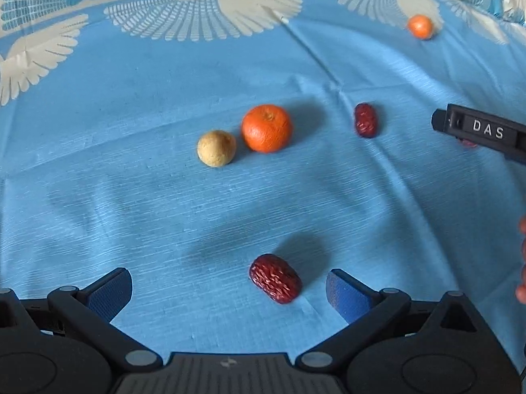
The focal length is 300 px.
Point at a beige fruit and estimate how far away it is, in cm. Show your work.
Pixel: (216, 147)
Opposite edges: (197, 148), (236, 148)
Size in pixels = 236 − 197 = 39 px
Actual size ≈ 2.6 cm
Depth = focal length × actual size / size in pixels = 300 × 2.6 / 39 = 20.0 cm
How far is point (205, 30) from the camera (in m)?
0.293
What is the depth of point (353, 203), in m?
0.192
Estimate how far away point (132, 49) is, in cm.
27.8
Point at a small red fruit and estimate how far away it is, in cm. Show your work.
Pixel: (270, 272)
Opposite edges: (255, 260), (297, 296)
Size in pixels = √((297 − 255)² + (296 − 260)²) = 55 px
Actual size ≈ 3.1 cm
Depth = focal length × actual size / size in pixels = 300 × 3.1 / 55 = 16.9 cm
